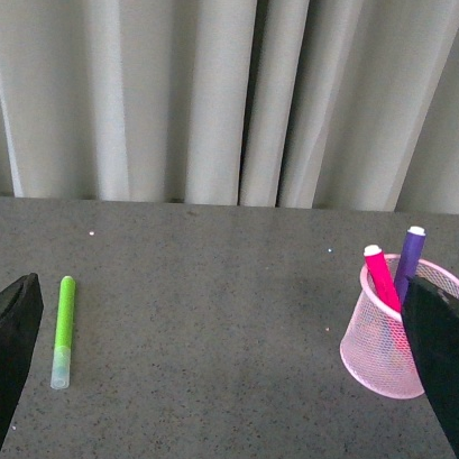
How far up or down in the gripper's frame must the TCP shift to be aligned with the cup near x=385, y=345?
223 mm down.
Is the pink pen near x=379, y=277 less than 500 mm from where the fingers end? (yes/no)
Yes.
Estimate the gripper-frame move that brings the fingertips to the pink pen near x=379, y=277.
157 mm right, 168 mm down, 206 mm forward.
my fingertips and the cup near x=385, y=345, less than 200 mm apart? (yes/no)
No.
